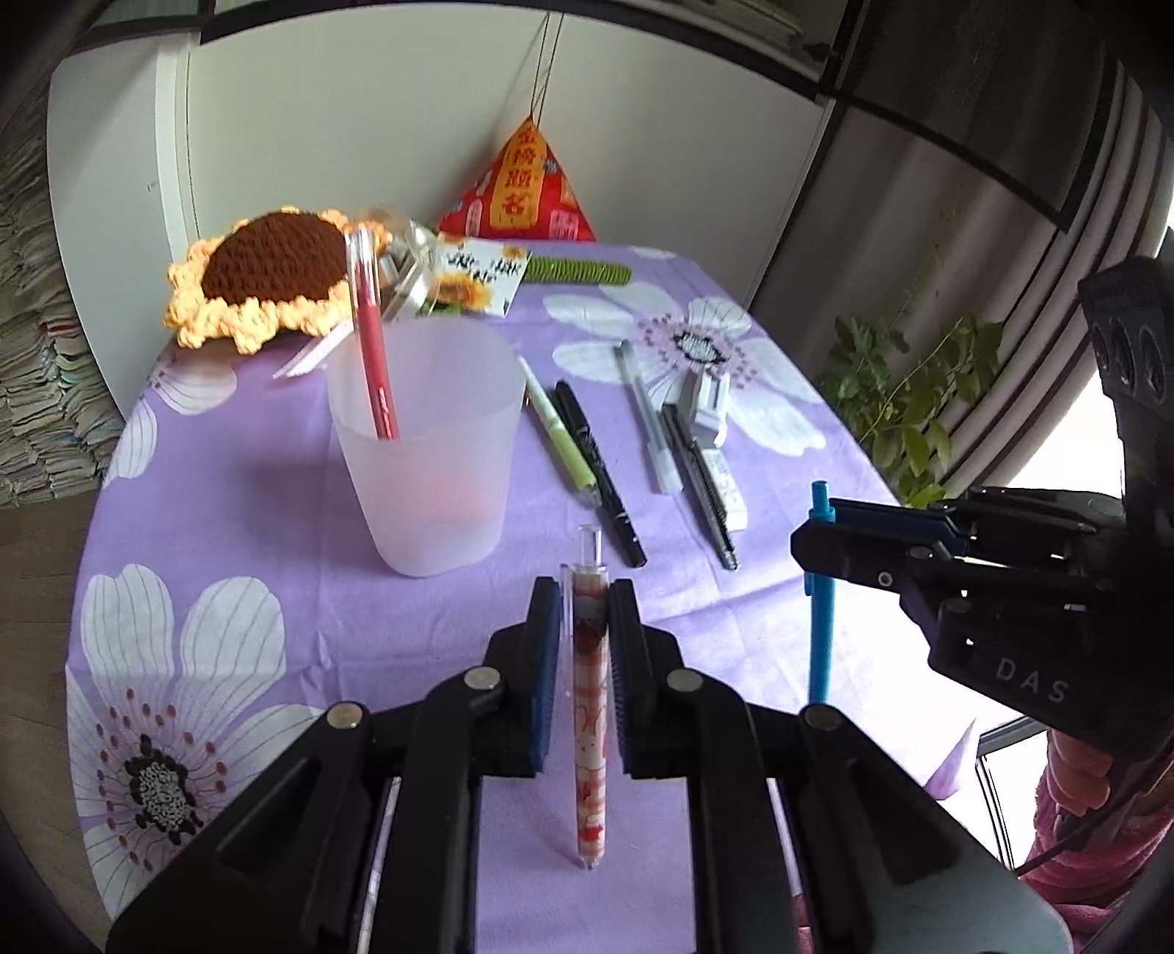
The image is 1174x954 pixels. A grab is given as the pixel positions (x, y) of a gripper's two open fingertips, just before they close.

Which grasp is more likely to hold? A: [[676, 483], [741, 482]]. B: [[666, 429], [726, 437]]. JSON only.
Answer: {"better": "A", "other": "blocked"}

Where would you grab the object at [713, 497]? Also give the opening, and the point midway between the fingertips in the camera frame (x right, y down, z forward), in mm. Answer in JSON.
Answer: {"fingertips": [[673, 474], [739, 482]], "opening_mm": 47, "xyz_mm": [74, -1, 276]}

